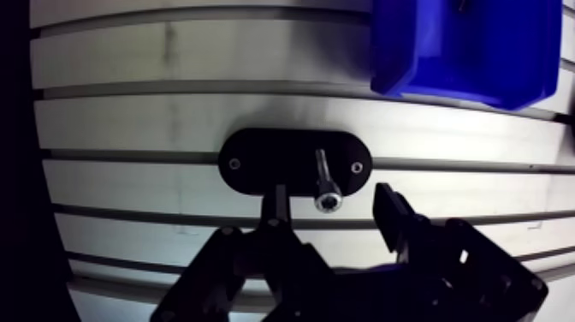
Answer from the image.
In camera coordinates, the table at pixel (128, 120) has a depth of 217 millimeters.
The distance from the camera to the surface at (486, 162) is 235 millimeters.
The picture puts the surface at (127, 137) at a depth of 221 millimeters.
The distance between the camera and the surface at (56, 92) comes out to 214 millimeters.
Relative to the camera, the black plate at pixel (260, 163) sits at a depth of 216 millimeters.
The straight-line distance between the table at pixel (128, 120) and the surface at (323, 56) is 142 millimeters.
